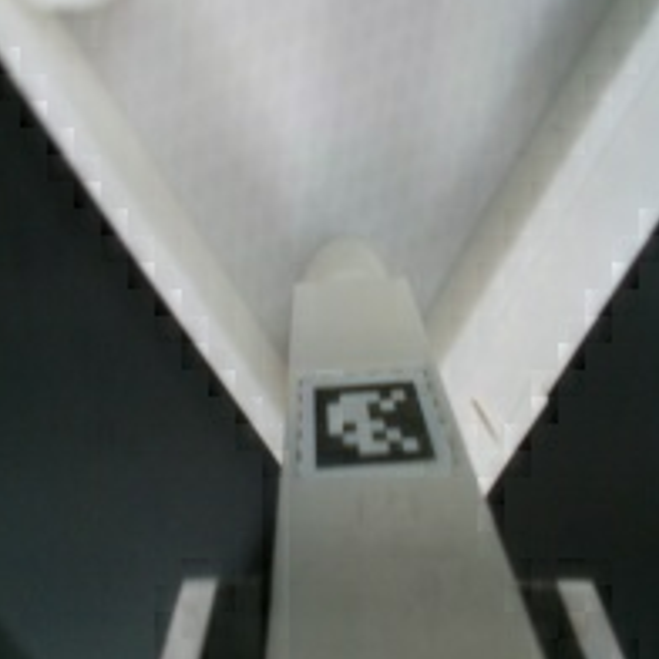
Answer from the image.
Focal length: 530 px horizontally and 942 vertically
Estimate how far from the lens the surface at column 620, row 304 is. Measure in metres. 0.181 metres
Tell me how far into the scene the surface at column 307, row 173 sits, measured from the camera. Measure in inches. 6.6 inches
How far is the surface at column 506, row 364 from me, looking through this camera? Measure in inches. 6.1 inches
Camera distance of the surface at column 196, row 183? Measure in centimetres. 16.6 centimetres
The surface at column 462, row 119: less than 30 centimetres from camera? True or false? true
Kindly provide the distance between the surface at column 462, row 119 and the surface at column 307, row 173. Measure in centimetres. 4.9 centimetres
